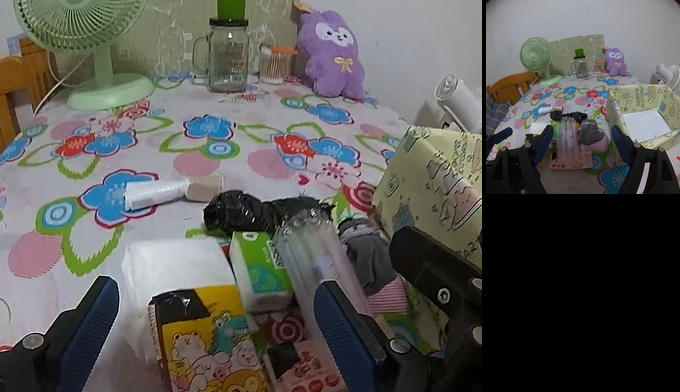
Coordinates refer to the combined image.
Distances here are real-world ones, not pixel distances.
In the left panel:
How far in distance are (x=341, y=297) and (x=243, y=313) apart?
0.069 metres

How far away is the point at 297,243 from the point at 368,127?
0.365 m

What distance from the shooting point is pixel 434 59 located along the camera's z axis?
0.709 metres

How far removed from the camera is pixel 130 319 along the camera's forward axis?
0.583 ft

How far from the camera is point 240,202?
22.0cm

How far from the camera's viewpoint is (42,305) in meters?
0.179

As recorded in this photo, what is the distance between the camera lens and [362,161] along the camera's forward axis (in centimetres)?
37.3

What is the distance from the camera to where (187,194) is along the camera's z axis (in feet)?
0.902

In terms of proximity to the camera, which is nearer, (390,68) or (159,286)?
(159,286)

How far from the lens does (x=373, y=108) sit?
1.825ft

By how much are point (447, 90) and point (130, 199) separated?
80.0cm

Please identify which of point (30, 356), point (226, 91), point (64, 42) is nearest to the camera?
point (30, 356)

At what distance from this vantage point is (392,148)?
1.361 ft

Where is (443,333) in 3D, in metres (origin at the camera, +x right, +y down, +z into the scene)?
(0.161, 0.105, 0.180)

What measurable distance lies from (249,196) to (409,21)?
774 millimetres

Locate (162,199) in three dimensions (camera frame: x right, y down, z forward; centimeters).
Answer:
(-7.2, 0.4, 27.5)

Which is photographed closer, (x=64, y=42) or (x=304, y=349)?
(x=304, y=349)
